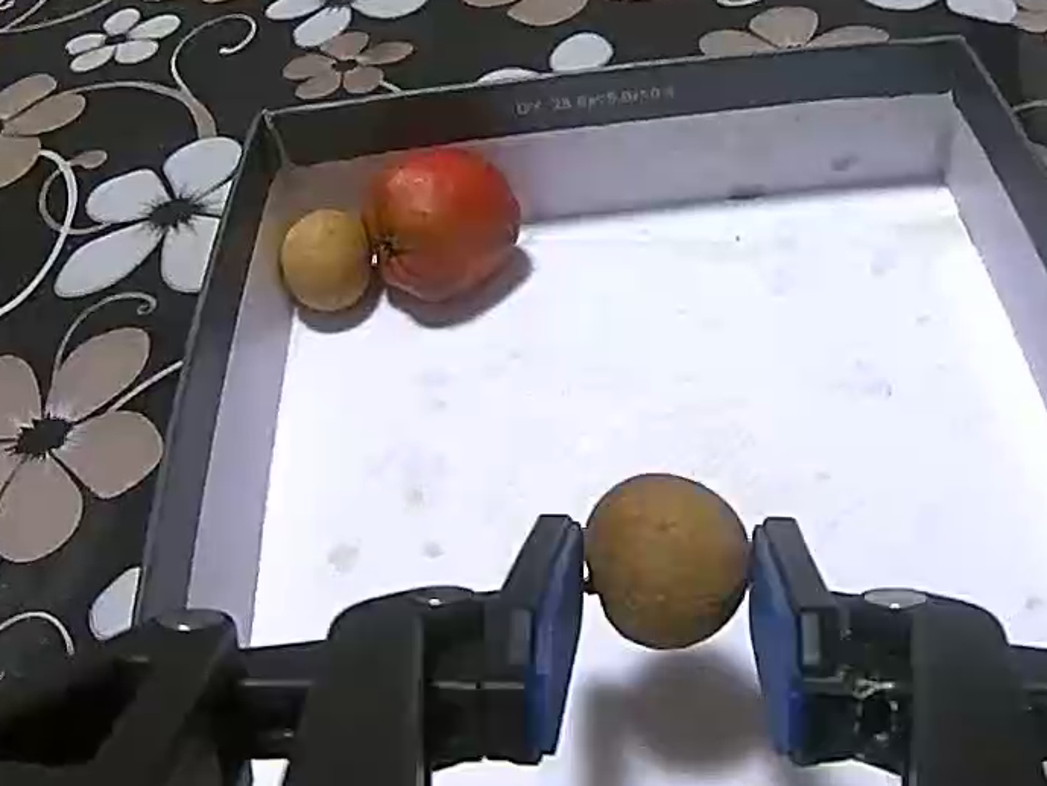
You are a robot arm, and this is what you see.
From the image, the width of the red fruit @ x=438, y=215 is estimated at 0.033m.
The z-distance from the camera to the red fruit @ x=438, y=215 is 0.244m.
